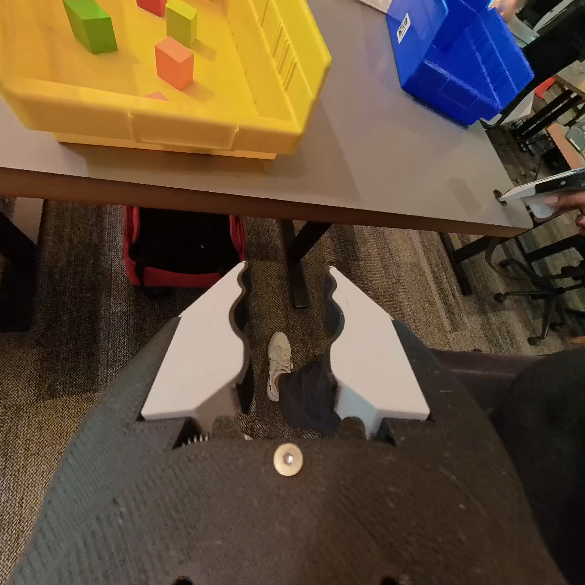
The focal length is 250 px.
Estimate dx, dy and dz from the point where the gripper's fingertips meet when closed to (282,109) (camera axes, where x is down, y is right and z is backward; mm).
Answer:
(-179, -10, -107)

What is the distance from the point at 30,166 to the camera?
0.620 feet

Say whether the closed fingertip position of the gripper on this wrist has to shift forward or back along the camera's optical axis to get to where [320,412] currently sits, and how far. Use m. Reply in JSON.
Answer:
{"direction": "forward", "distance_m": 0.533}

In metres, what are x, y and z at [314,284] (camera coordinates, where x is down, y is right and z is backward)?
(-0.044, 0.115, -1.301)

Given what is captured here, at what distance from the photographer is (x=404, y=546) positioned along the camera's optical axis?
0.04 metres

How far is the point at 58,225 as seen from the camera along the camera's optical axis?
94.4 cm

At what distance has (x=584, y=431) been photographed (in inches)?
7.60

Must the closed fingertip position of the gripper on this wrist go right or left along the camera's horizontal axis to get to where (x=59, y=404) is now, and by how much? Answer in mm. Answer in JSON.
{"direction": "left", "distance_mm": 742}

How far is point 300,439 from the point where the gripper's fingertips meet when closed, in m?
0.11

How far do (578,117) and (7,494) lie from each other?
6305 mm

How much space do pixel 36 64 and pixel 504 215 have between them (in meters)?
0.64

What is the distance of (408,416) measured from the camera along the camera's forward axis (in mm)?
62

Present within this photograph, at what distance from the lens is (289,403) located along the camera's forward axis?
87.9 centimetres

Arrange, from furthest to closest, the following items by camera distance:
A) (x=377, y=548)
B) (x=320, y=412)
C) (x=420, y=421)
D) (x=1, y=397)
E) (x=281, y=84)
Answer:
1. (x=1, y=397)
2. (x=320, y=412)
3. (x=281, y=84)
4. (x=420, y=421)
5. (x=377, y=548)

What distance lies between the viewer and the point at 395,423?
6.1 cm

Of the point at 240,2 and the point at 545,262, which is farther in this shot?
the point at 545,262

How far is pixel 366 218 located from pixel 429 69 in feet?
1.07

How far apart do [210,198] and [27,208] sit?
3.696 ft

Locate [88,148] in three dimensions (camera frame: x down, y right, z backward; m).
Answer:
(-0.123, -0.174, -0.210)

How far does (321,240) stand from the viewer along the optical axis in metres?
1.42

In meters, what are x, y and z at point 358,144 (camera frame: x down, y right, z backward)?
(-0.214, 0.095, -0.356)

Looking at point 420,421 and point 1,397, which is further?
point 1,397

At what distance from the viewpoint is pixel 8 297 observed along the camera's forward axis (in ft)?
2.64

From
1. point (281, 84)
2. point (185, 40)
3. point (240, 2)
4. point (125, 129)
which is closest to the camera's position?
point (125, 129)

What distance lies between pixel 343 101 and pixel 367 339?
433 millimetres

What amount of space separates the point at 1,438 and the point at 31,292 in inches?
17.55

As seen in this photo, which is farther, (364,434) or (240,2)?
(240,2)
